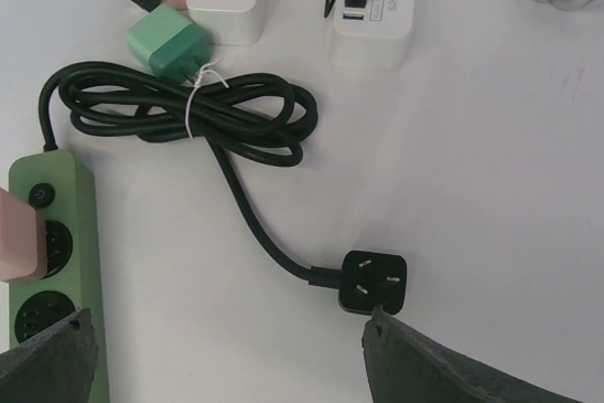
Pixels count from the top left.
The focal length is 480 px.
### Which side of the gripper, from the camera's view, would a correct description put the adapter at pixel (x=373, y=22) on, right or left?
right

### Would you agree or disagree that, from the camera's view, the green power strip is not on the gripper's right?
agree

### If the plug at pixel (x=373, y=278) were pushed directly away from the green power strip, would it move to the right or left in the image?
right

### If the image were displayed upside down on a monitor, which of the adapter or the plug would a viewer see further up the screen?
the plug

